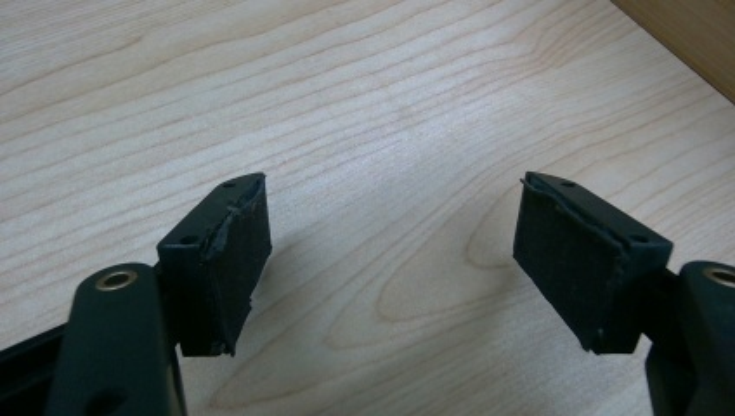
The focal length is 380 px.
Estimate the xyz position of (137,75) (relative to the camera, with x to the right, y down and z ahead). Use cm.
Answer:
(-8.1, -4.7, 13.2)

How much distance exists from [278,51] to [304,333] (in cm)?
10.1

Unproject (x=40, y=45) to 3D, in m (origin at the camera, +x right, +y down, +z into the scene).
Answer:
(-0.119, -0.059, 0.136)

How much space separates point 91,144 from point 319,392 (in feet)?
0.346

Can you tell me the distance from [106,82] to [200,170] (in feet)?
0.172

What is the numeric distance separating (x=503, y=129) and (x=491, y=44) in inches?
1.55

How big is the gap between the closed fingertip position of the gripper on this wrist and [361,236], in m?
0.013

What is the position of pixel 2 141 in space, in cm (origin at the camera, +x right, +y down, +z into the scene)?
(-11.7, -2.2, 12.0)

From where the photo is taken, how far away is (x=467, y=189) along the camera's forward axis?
11.7 cm

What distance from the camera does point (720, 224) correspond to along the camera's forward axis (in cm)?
11.5

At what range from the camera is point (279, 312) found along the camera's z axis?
0.330ft

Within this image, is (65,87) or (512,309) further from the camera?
(65,87)

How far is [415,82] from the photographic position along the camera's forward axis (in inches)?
5.29

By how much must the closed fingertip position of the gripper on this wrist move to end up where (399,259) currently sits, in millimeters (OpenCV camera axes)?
(-1, 13, -4)

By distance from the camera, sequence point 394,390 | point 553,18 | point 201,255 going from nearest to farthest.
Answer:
1. point 201,255
2. point 394,390
3. point 553,18

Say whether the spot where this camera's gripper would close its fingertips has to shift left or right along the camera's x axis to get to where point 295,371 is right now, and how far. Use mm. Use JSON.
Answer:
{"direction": "left", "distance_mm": 28}

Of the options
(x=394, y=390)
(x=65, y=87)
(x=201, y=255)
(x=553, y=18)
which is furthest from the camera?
(x=553, y=18)

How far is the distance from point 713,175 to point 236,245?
0.147 meters

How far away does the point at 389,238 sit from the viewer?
11.0cm

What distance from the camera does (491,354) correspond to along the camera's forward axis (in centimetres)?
9.8

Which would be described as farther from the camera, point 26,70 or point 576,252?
point 26,70

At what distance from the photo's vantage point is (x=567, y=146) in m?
0.125

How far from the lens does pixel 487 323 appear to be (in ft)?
0.331

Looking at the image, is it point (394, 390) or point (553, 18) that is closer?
point (394, 390)

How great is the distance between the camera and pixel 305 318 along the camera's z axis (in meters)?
0.100

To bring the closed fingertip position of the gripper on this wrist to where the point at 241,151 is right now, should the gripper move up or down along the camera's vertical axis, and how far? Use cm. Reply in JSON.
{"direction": "up", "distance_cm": 2.0}
